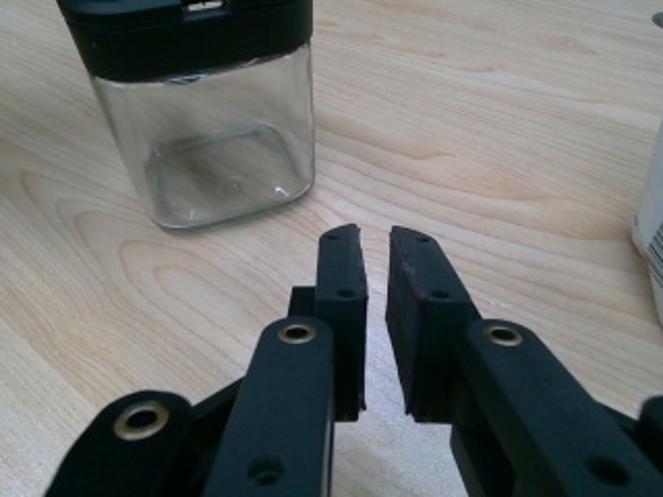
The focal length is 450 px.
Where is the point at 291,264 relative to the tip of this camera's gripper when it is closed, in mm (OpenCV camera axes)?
(-25, -1, 59)

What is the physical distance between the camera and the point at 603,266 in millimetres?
170

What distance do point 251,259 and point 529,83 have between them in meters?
0.20

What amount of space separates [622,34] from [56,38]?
15.45 inches

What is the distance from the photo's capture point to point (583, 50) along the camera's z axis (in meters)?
0.29

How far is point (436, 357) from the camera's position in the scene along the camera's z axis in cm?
7.6

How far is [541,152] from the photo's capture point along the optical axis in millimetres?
219

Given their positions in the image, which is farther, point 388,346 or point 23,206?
point 23,206

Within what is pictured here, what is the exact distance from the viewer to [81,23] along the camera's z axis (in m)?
0.12

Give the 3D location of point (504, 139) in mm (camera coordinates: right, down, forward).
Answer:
(87, -55, 225)

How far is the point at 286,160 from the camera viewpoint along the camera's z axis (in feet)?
0.56

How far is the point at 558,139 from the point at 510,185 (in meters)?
0.05

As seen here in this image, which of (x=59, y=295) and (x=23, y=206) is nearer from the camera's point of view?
(x=59, y=295)

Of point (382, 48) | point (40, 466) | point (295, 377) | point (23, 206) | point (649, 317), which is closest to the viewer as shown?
point (295, 377)

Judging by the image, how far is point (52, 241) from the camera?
7.08 inches

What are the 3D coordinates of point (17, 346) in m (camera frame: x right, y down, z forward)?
(-0.103, 0.032, 0.148)

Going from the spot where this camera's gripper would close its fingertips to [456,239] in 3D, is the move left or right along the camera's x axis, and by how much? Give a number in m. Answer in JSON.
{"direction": "right", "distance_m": 0.040}

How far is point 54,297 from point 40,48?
0.726 feet

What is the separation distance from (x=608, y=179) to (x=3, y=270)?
257 millimetres

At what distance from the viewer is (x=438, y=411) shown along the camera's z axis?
7.9 centimetres

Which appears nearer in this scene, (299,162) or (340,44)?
(299,162)

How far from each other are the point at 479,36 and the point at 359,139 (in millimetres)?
152

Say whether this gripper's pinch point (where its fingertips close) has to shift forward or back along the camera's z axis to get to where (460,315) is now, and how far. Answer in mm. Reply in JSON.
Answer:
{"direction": "back", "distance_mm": 38}

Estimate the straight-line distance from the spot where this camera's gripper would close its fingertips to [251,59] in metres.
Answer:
0.07

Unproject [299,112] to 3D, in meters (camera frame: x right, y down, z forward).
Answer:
(-0.011, -0.048, 0.158)

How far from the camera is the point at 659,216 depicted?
0.14 m

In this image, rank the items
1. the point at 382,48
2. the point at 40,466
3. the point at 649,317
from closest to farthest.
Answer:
the point at 40,466, the point at 649,317, the point at 382,48
